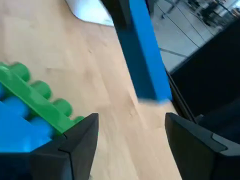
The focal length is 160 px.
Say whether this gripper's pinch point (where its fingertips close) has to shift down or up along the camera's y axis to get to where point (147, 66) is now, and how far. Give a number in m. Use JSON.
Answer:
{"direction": "up", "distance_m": 0.035}

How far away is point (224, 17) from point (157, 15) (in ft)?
5.923

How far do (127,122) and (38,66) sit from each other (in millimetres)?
154

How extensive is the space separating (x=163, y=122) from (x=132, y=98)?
0.075 meters

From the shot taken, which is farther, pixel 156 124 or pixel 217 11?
pixel 217 11

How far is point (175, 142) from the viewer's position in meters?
0.088

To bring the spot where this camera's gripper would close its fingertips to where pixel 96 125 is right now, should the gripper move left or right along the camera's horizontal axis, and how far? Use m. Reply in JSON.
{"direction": "left", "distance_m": 0.022}

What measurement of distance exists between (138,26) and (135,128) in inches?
7.16

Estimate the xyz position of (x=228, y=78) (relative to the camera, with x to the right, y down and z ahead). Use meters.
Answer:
(0.751, -0.081, 1.143)

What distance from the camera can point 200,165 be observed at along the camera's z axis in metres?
0.067

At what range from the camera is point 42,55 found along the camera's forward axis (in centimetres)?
23.7

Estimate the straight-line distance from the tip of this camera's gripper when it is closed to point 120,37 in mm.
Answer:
60

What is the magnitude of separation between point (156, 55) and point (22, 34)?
0.220 metres

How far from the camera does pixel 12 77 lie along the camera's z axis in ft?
0.525

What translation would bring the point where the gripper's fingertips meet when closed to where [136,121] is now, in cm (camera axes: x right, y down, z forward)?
(2.0, 3.2, 15.8)

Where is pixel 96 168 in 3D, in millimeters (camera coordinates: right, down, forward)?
(-28, 91, 188)

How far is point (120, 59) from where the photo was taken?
344 millimetres

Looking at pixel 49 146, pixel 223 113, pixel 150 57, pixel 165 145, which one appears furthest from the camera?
pixel 223 113

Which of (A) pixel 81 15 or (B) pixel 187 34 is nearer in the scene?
(A) pixel 81 15

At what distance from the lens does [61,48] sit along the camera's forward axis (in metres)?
0.266

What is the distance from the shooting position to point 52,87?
216mm

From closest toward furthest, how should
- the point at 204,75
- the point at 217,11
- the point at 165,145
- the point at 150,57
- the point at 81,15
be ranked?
the point at 150,57, the point at 165,145, the point at 81,15, the point at 204,75, the point at 217,11

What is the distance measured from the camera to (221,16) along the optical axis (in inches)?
159.58

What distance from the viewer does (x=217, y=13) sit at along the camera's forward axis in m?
4.095

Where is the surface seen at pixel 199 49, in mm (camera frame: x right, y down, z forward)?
(646, -332, 1343)

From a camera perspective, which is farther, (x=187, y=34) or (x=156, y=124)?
(x=187, y=34)

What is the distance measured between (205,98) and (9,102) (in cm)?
132.5
